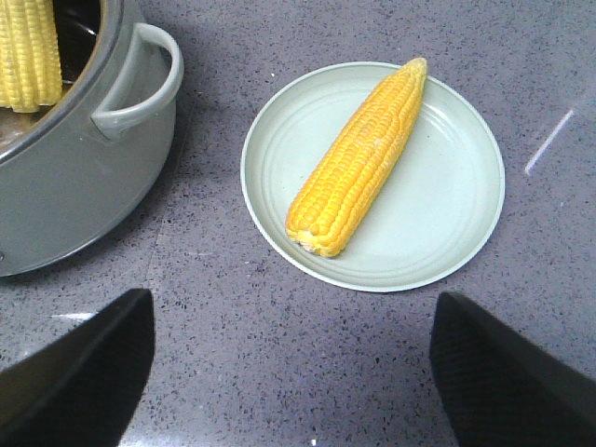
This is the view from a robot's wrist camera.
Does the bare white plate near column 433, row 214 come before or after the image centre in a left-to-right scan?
after

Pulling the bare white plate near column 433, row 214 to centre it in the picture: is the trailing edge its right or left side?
right

